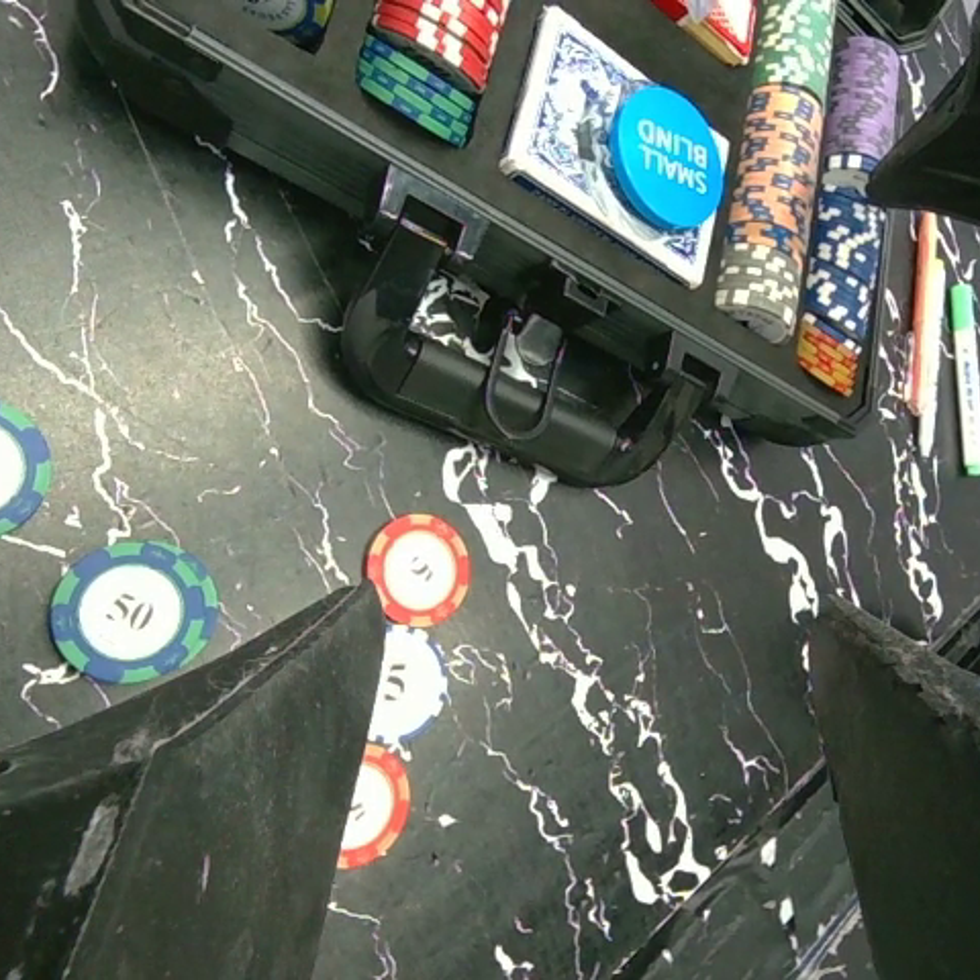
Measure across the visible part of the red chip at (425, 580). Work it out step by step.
Real span ≈ 4.0 cm
Opposite edges: (395, 519), (445, 620)
Apparent span = √((445 - 395)² + (620 - 519)²) = 113 px
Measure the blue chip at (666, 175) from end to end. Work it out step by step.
Real span ≈ 5.1 cm
Opposite edges: (666, 88), (666, 229)
Apparent span = 229 - 88 = 141 px
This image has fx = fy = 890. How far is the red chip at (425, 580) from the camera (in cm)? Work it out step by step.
Depth = focal length · real span / apparent span = 890 · 4.0 / 113 = 31.5 cm
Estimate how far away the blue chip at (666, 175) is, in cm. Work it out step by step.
Depth = focal length · real span / apparent span = 890 · 5.1 / 141 = 32.2 cm
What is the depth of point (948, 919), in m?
0.09
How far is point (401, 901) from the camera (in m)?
0.30
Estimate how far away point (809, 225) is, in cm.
39.3
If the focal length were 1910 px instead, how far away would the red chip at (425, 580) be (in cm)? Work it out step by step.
Depth = focal length · real span / apparent span = 1910 · 4.0 / 113 = 67.6 cm
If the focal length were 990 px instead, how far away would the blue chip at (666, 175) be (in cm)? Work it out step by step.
Depth = focal length · real span / apparent span = 990 · 5.1 / 141 = 35.8 cm
